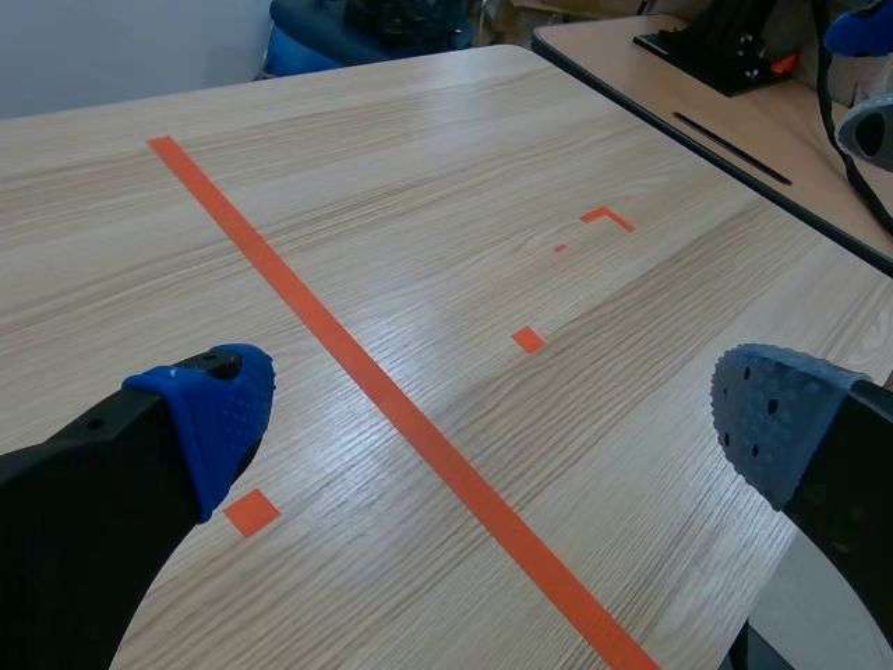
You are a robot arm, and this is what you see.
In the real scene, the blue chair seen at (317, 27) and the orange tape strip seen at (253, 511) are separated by 124.5 cm, point to point.
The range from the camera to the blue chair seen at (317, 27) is 121.1 cm.
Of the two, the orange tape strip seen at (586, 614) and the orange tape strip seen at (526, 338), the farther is the orange tape strip seen at (526, 338).
